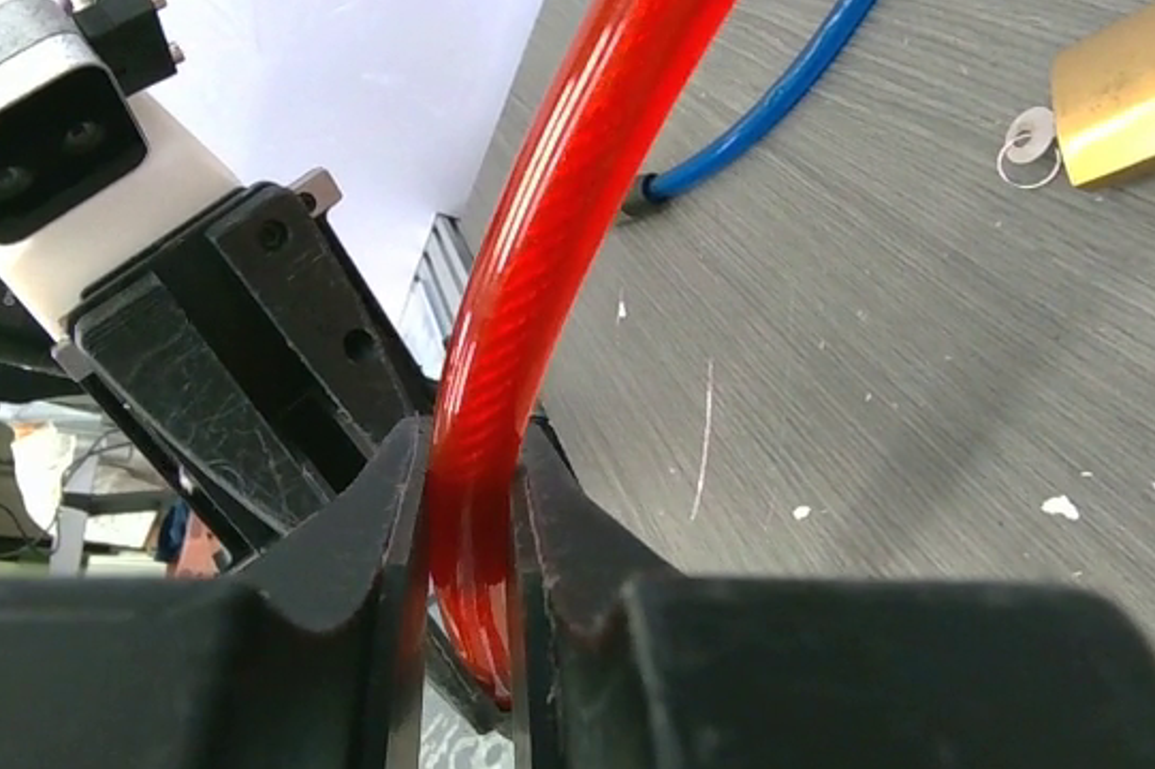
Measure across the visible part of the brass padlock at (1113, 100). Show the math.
Real size: about 4.7 cm
Endpoints: (1113, 24), (1113, 180)
Size in the image = 180 - 24 = 156 px
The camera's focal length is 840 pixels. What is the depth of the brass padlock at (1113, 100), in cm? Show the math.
Depth = focal length * real size / size in the image = 840 * 4.7 / 156 = 25.3 cm
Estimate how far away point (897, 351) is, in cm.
31.8
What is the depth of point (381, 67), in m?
0.775
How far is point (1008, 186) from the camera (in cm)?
28.6
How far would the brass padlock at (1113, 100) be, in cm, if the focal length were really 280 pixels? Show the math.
Depth = focal length * real size / size in the image = 280 * 4.7 / 156 = 8.4 cm
